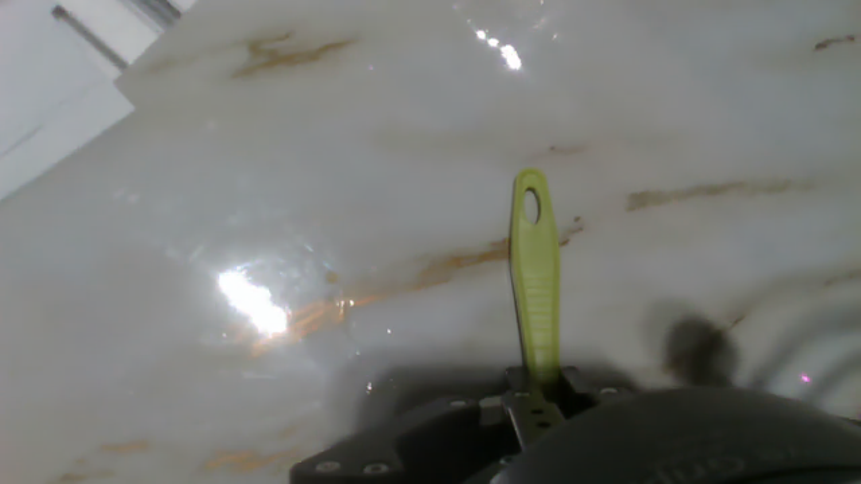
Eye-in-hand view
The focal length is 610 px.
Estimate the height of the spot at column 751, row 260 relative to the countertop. Relative to the countertop, the height of the spot at column 751, row 260 is 0.0 inches.
